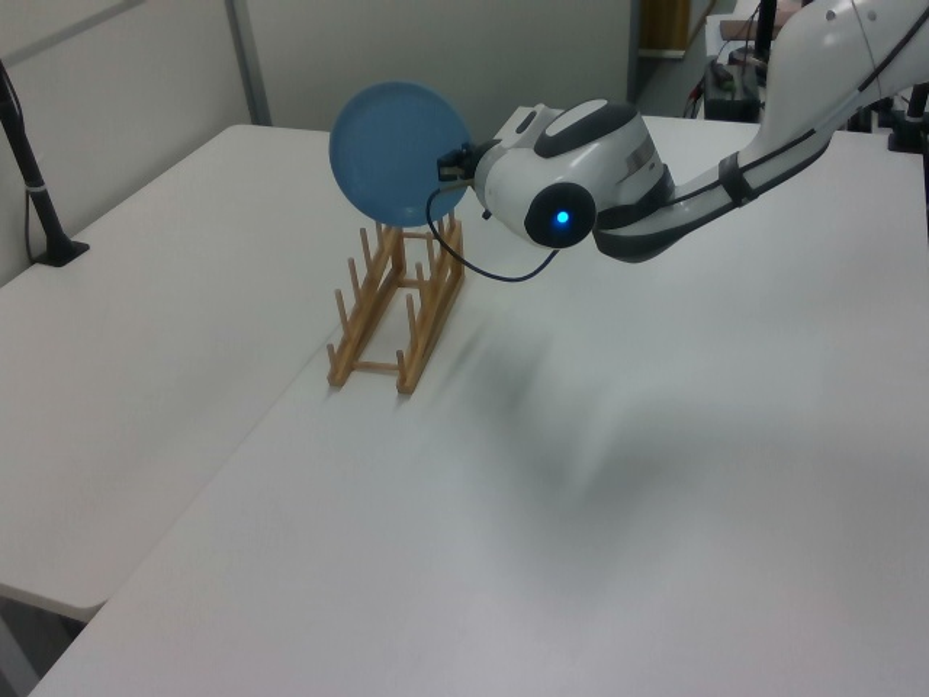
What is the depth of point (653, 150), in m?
0.919
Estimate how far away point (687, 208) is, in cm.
93.4
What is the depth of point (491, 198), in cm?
96.4
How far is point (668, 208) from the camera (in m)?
0.932
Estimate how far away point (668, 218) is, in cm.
93.4
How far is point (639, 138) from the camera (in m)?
0.899
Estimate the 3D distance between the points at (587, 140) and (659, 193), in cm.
10.0
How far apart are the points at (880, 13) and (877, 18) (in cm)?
0.4
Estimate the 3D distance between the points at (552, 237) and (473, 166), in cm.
20.5
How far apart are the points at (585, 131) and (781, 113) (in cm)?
18.7
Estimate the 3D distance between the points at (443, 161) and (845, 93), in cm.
46.8
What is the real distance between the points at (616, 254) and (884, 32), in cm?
32.8
